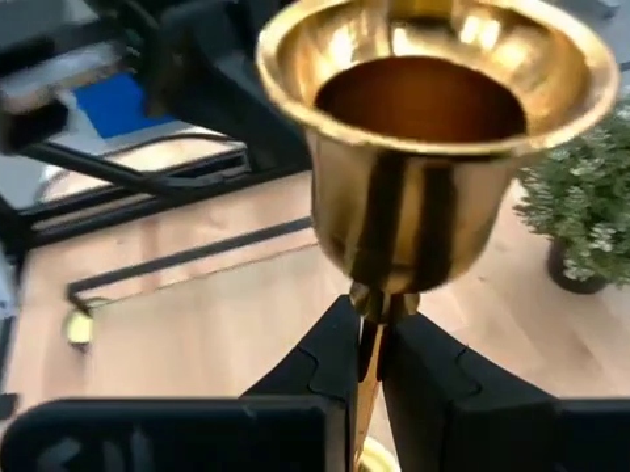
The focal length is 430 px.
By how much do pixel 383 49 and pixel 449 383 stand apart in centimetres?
5.9

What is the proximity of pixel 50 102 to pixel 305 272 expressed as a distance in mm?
217

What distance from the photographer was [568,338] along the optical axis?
0.427 metres

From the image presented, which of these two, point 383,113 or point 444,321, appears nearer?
point 383,113

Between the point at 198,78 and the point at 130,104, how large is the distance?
2.097 meters

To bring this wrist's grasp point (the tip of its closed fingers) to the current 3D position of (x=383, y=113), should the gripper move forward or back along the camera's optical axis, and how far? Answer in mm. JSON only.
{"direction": "back", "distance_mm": 29}

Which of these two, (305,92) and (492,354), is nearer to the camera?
(305,92)

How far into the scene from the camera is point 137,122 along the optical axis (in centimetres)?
211.4

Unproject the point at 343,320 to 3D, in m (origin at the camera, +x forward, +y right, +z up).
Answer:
(0.087, 0.006, -0.017)

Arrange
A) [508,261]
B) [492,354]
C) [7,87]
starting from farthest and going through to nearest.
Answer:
[508,261]
[492,354]
[7,87]

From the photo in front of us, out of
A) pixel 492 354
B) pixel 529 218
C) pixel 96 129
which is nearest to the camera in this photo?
pixel 529 218

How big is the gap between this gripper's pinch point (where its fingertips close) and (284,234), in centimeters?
22.5

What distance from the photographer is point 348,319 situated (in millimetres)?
87

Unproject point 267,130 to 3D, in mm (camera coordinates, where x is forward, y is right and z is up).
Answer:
(184, -21, 46)

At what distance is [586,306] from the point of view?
0.447m

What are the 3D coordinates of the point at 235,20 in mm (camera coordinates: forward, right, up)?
(179, -34, 91)

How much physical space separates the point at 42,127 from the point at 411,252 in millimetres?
163

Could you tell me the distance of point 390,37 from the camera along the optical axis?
0.254 ft

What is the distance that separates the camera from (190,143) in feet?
2.334

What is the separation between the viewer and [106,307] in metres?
0.343

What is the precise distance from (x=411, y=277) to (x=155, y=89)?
148 millimetres

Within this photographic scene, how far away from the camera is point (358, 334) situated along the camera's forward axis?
0.268 ft

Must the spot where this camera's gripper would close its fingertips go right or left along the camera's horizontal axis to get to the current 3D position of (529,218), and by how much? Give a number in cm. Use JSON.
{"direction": "right", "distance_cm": 18.2}

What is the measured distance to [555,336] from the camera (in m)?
0.430

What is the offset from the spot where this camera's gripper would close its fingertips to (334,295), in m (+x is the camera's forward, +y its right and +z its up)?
(0.216, 0.002, -0.027)

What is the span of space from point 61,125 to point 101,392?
0.676 ft

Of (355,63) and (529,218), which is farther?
(529,218)
